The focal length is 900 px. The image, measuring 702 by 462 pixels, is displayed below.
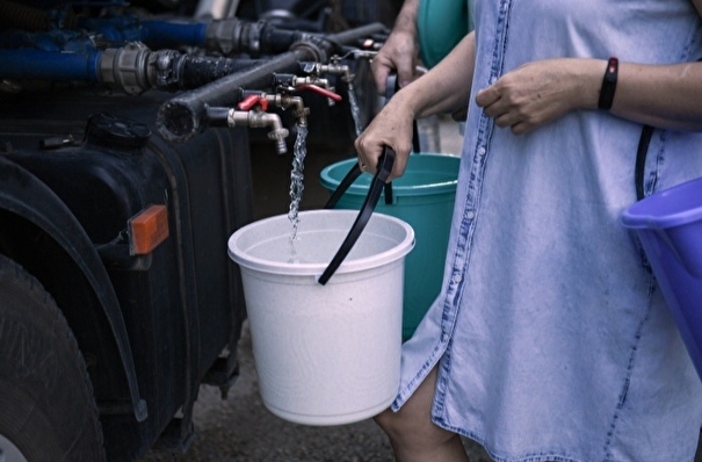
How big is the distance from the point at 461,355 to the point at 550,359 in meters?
0.16

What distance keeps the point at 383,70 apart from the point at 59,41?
71 centimetres

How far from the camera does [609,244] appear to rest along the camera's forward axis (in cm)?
149

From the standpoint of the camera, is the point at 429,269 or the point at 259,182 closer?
the point at 429,269

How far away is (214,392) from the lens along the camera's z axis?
2918 millimetres

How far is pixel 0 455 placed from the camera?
1.22 m

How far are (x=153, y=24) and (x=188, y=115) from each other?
3.78ft

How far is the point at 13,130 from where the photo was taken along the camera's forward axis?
1712 mm

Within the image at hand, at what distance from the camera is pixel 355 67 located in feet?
9.21

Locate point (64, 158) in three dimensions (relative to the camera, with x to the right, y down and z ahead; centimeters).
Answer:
(-48, -12, 150)

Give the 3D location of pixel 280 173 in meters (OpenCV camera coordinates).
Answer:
(-0.29, -0.23, 3.68)

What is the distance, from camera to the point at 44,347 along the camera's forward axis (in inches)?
52.2

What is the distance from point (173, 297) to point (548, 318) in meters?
0.68

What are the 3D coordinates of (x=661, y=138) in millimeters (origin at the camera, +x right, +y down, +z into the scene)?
(506, -150, 1471)

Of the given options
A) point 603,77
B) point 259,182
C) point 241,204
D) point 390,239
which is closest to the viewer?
point 603,77

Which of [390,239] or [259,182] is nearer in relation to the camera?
[390,239]

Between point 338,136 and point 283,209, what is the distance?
563 mm

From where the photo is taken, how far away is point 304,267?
1.41 metres

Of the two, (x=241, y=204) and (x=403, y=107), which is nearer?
(x=403, y=107)

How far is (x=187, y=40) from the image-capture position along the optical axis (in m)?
2.37

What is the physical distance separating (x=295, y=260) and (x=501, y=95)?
0.53 metres

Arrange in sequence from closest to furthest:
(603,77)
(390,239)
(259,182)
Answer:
(603,77) → (390,239) → (259,182)

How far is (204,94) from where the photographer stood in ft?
4.43
